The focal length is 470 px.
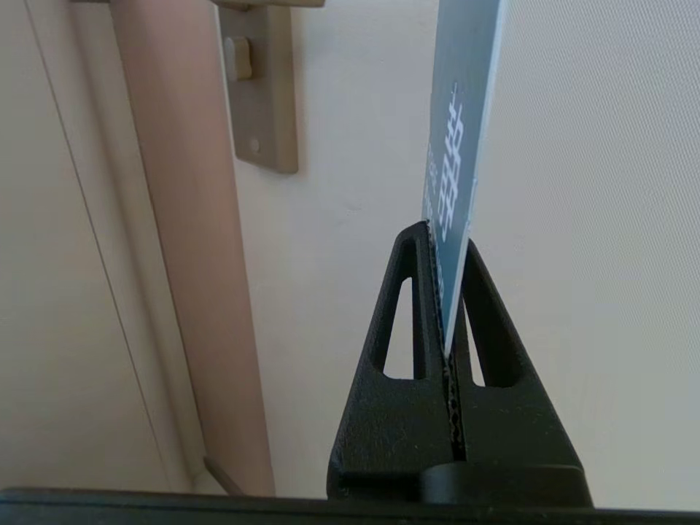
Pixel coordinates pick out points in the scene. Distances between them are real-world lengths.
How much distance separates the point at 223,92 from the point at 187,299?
44.7cm

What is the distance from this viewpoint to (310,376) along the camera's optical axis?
1.791ft

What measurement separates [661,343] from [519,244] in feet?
0.317

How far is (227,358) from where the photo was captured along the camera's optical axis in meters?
0.809

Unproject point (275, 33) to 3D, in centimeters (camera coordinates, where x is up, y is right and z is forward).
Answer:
(18.0, -5.7, 37.2)

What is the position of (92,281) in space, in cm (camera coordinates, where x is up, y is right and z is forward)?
(-2.9, -39.6, 75.6)

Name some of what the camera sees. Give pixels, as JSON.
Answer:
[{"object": "sign", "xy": [461, 110]}]

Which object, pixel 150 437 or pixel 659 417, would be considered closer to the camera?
pixel 659 417

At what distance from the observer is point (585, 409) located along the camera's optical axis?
295 millimetres

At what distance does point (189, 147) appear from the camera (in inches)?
24.63

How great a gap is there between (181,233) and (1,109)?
26.6 centimetres

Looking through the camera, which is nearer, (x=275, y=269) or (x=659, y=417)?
(x=659, y=417)

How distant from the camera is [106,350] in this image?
80.5 cm

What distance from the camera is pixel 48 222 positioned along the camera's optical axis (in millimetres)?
687

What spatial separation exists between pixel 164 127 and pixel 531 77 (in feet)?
1.826

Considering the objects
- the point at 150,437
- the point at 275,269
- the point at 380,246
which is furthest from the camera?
the point at 150,437

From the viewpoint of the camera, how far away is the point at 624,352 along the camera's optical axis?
261 mm

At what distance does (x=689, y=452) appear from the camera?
0.254 metres
